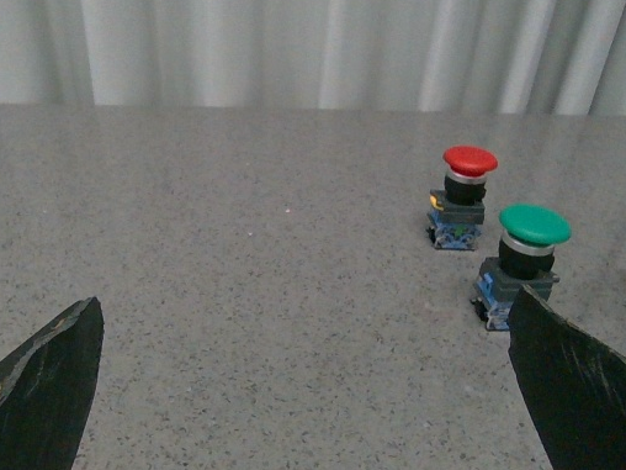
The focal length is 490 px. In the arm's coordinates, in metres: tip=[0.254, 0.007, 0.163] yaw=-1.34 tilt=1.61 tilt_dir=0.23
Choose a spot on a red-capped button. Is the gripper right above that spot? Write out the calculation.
Red-capped button: at (470, 160)
Going straight down, the gripper lands: below the picture
Error right in the picture ≈ 0.153 m
Error up in the picture ≈ 0.250 m
Picture right, in the arm's axes = (cos(yaw), sin(yaw)) = (cos(-1.34), sin(-1.34)) = (0.229, -0.973)
Picture up, in the arm's axes = (-sin(yaw), cos(yaw)) = (0.973, 0.229)
Move = error right × picture right + error up × picture up = 0.153 × (0.229, -0.973) + 0.250 × (0.973, 0.229) = (0.278, -0.092) m
Target = tip + move = (0.254, 0.007) + (0.278, -0.092) = (0.532, -0.085) m
Distance to move = √(0.278² + (-0.092)²) = 0.293 m
Lined up (within 0.02 m)? 0.293 ≥ 0.02, so no
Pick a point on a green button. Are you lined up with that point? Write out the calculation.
Green button: at (532, 223)
Going straight down, the gripper lands: below the picture
Error right in the picture ≈ 0.158 m
Error up in the picture ≈ 0.167 m
Picture right, in the arm's axes = (cos(yaw), sin(yaw)) = (cos(-1.34), sin(-1.34)) = (0.229, -0.973)
Picture up, in the arm's axes = (-sin(yaw), cos(yaw)) = (0.973, 0.229)
Move = error right × picture right + error up × picture up = 0.158 × (0.229, -0.973) + 0.167 × (0.973, 0.229) = (0.199, -0.115) m
Target = tip + move = (0.254, 0.007) + (0.199, -0.115) = (0.453, -0.108) m
Distance to move = √(0.199² + (-0.115)²) = 0.230 m
Lined up (within 0.02 m)? 0.230 ≥ 0.02, so no
